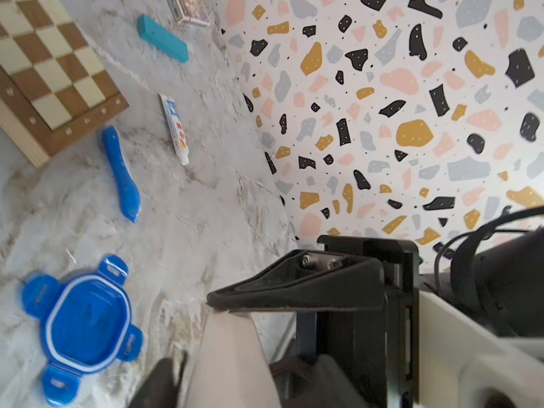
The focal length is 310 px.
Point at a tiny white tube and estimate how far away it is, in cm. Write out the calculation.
Location: (178, 135)
Edges: (166, 96), (186, 164)
Size in the image = sqrt((186 - 166)^2 + (164 - 96)^2) = 71 px
Actual size ≈ 10.3 cm
Depth = focal length * actual size / size in the image = 310 * 10.3 / 71 = 45.0 cm
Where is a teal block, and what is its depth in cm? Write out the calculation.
Location: (157, 35)
Edges: (138, 22), (188, 58)
Size in the image = sqrt((188 - 138)^2 + (58 - 22)^2) = 62 px
Actual size ≈ 9.1 cm
Depth = focal length * actual size / size in the image = 310 * 9.1 / 62 = 45.5 cm
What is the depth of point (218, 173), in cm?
54.4
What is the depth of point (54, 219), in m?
0.301
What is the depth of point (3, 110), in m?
0.266
